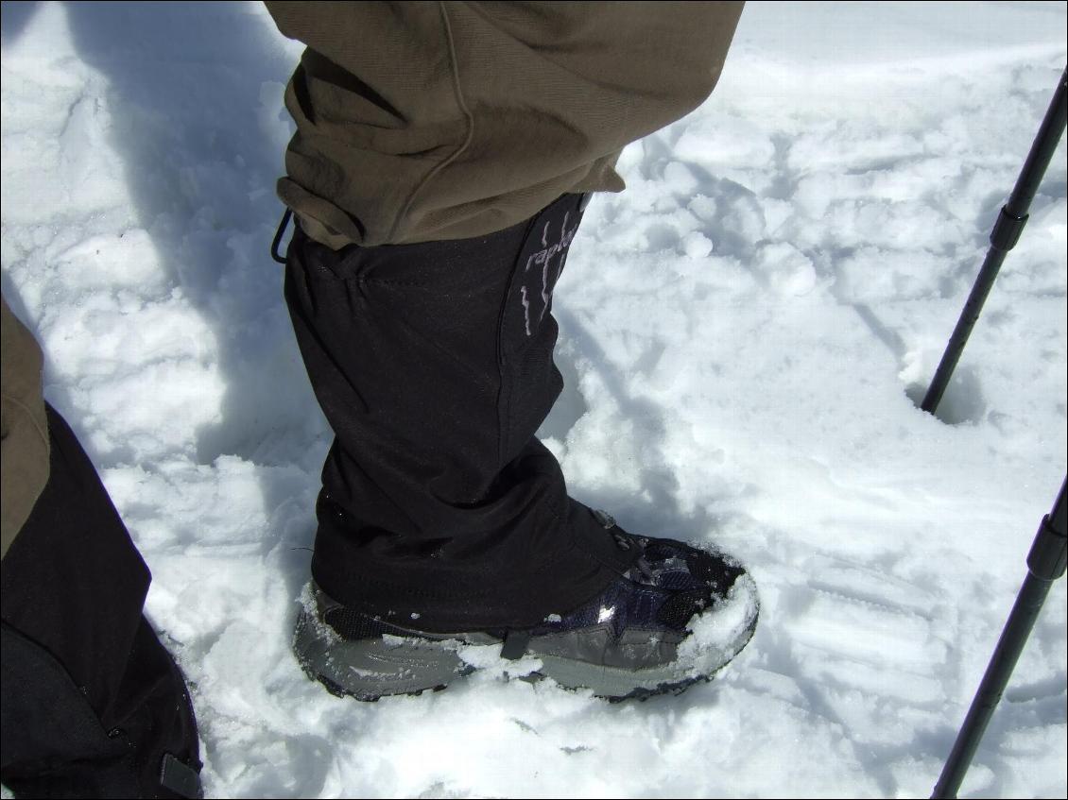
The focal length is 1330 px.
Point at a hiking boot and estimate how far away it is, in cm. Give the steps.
Pixel: (569, 645)
Edge pixels: (301, 661), (755, 610)
Size in pixels = sqrt((755 - 301)**2 + (661 - 610)**2) = 457 px
Real size ~ 29.7 cm
Distance = focal length * real size / size in pixels = 1330 * 29.7 / 457 = 86.4 cm
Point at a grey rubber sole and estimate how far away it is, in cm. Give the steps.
Pixel: (553, 654)
Edge pixels: (301, 664), (749, 638)
Size in pixels = sqrt((749 - 301)**2 + (664 - 638)**2) = 449 px
Real size ~ 28.8 cm
Distance = focal length * real size / size in pixels = 1330 * 28.8 / 449 = 85.3 cm
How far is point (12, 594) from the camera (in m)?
0.682
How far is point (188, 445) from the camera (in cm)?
99.1
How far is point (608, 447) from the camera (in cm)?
101.1
